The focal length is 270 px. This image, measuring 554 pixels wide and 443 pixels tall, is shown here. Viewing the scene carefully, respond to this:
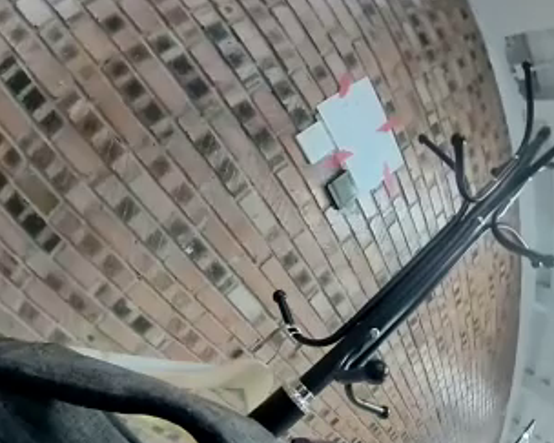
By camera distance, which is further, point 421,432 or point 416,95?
point 421,432

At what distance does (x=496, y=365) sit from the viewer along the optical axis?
1.571 metres

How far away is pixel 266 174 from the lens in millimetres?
725

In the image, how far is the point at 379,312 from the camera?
13.01 inches

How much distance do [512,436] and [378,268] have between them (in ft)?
11.990

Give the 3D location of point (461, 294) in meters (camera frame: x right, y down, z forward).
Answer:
(0.906, 0.302, 1.164)

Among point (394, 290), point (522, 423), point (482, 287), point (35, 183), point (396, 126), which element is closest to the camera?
point (394, 290)

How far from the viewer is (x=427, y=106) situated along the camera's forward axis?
36.10 inches

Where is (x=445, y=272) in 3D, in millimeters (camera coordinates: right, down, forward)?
(247, 62, 363)

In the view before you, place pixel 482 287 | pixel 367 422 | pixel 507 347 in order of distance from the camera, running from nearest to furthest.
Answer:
pixel 367 422, pixel 482 287, pixel 507 347

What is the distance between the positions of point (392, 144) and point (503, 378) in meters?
2.382

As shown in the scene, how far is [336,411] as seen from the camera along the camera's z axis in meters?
0.951

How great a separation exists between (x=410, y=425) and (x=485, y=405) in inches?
48.21

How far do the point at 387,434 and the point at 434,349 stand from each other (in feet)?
1.864

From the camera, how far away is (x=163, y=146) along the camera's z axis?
2.037ft

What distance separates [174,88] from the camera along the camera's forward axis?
0.617m

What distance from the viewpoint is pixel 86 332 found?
0.570 m

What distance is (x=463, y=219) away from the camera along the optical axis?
38.7 centimetres

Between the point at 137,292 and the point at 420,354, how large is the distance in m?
1.230

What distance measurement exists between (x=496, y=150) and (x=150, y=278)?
148.3cm

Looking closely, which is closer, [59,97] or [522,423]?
[59,97]

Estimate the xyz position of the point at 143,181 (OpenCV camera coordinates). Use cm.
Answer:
(-29.9, -10.2, 60.9)

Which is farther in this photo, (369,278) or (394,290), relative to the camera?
(369,278)
